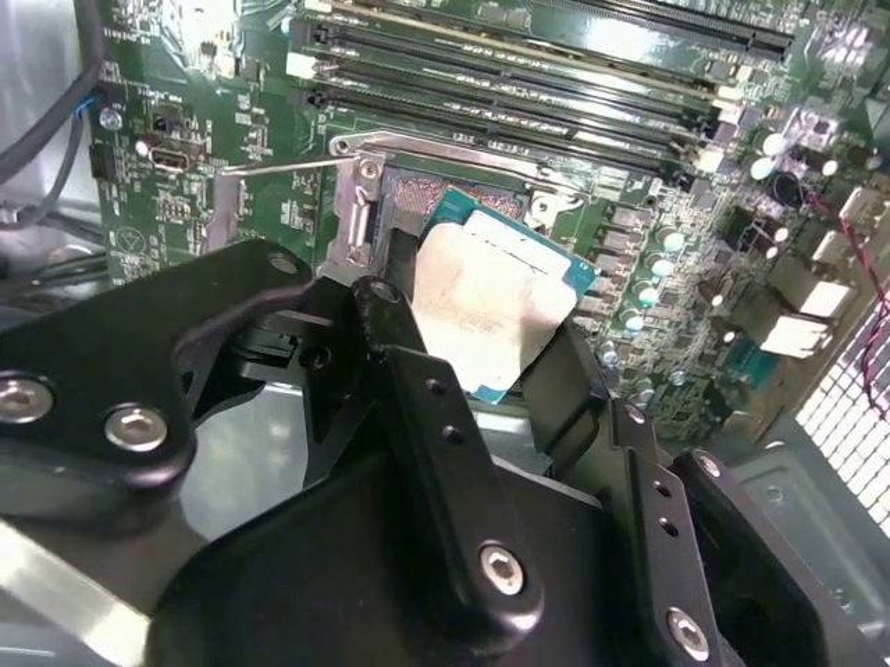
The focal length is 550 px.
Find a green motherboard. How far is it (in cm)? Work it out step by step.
Pixel: (659, 135)
Edges: (103, 220), (879, 220)
Apparent span = 879 - 103 = 776 px
Actual span ≈ 31.5 cm
Distance = focal length · actual span / apparent span = 550 · 31.5 / 776 = 22.3 cm
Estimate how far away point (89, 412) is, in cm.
6.2
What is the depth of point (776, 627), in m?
0.09
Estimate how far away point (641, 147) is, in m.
0.21
